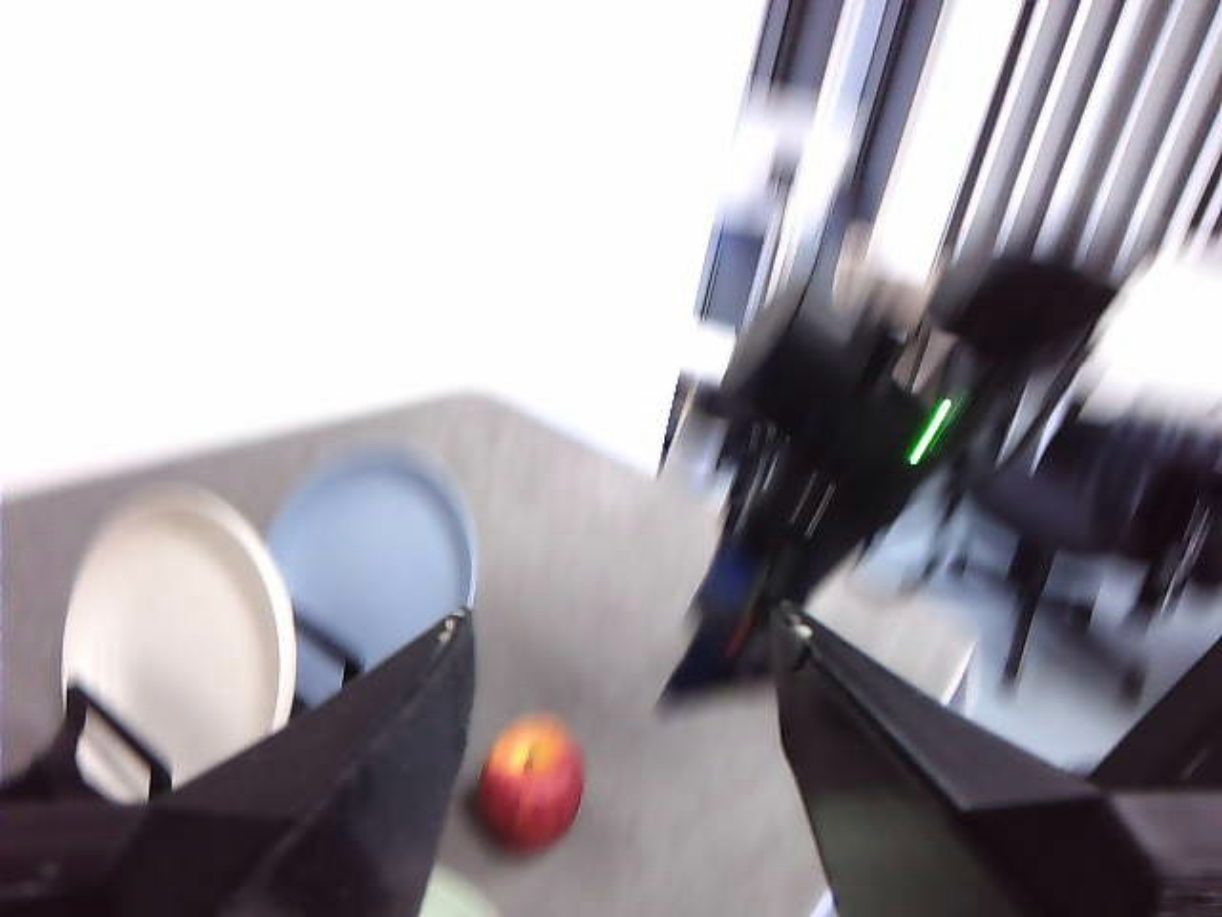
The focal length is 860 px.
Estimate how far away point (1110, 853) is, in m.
0.057
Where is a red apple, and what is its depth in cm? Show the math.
Pixel: (529, 780)
Edges: (483, 763), (580, 805)
Size in the image = √((580 - 483)² + (805 - 763)²) = 106 px
True size ≈ 7.1 cm
Distance = focal length · true size / size in the image = 860 · 7.1 / 106 = 57.6 cm
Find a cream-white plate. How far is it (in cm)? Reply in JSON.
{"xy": [174, 633], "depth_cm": 57.1}
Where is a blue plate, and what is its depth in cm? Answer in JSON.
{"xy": [373, 554], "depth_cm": 68.2}
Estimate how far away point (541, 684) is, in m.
0.745
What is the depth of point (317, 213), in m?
0.972
